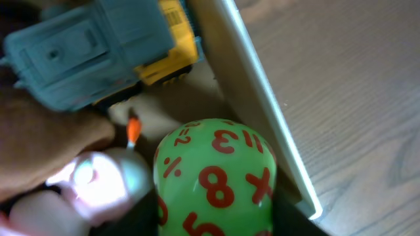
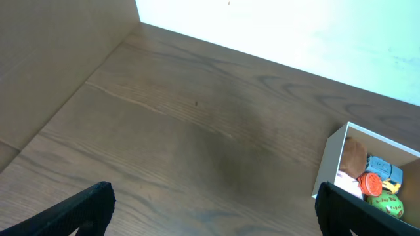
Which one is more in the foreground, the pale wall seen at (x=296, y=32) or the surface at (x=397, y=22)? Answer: surface at (x=397, y=22)
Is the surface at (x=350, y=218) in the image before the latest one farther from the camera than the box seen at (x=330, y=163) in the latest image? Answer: Nope
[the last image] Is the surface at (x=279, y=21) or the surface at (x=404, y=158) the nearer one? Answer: surface at (x=404, y=158)
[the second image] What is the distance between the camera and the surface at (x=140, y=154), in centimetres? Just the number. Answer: 56.3
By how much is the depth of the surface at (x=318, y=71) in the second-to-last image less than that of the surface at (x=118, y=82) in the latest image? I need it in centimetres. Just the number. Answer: 47.8
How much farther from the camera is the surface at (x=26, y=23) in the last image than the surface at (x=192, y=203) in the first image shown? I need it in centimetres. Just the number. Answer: 39.1
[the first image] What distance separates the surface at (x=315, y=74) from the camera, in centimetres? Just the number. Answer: 20.7
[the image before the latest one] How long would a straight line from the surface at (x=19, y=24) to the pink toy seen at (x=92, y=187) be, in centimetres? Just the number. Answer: 13.2
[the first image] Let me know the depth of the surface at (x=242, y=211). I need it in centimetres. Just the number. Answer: 6.9
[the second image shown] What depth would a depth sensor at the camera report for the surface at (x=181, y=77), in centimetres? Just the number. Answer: 70.7
